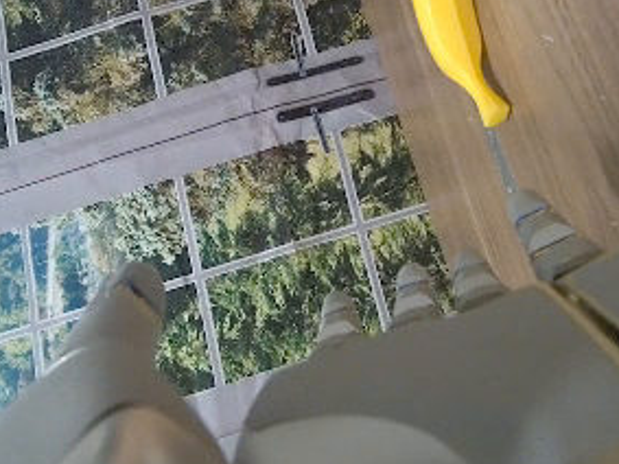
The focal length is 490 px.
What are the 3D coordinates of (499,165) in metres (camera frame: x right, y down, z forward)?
(0.126, -0.041, 0.320)

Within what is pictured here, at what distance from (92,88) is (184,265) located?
24.9 cm

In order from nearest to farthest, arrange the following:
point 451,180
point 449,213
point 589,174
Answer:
1. point 589,174
2. point 451,180
3. point 449,213

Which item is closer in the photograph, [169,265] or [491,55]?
[491,55]

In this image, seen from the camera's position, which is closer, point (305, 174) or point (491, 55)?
point (491, 55)

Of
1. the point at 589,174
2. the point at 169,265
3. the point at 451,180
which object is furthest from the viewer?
the point at 169,265

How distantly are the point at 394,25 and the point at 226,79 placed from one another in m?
0.232

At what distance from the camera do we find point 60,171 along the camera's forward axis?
1.990 ft

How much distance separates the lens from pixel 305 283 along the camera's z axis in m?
0.570

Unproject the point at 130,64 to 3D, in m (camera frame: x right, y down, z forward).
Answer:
(-0.233, -0.201, 0.622)

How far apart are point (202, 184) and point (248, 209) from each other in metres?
0.063

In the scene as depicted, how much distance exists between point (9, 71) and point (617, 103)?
2.301 ft

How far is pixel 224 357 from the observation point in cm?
56.1

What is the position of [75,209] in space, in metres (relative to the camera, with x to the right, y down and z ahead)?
(-0.286, -0.027, 0.597)

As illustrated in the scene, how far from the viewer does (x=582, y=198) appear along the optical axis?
229 millimetres

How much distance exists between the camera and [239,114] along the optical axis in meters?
0.600

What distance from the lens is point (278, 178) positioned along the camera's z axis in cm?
58.7

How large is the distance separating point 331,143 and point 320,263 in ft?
0.445

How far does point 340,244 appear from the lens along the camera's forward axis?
0.575 meters

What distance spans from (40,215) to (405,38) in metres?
0.470

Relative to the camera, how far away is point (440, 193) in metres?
0.493

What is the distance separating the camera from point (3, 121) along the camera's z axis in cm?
62.4

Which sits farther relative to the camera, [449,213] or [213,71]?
[213,71]
